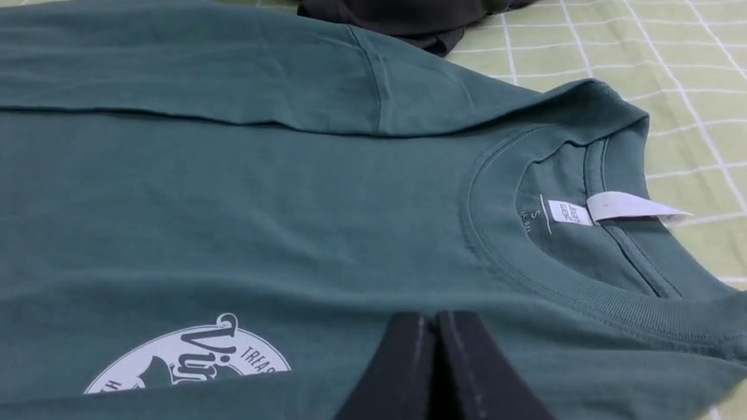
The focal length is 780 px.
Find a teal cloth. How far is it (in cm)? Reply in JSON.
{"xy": [173, 180], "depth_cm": 41.4}
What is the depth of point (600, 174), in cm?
40.8
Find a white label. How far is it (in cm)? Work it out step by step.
Location: (609, 203)
Endpoints: (587, 205), (676, 209)
Span in pixels = √((676 - 587)² + (209 - 205)²) = 89 px
True span ≈ 4.2 cm
Depth = focal length × true span / span in pixels = 780 × 4.2 / 89 = 36.8 cm
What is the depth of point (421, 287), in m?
0.343
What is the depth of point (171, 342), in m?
0.321
